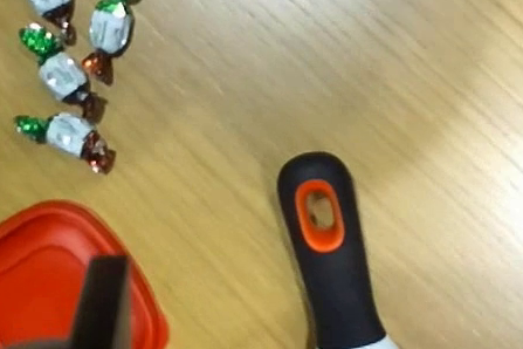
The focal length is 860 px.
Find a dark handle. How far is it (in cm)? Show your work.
Position in the image: (314, 185)
Edges: (308, 154), (349, 347)
Span in pixels = √((349 - 308)² + (347 - 154)²) = 197 px
Physical span ≈ 10.6 cm
Depth = focal length × physical span / span in pixels = 860 × 10.6 / 197 = 46.3 cm
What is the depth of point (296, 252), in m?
0.440
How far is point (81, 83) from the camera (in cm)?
46.3
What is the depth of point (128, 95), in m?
0.469
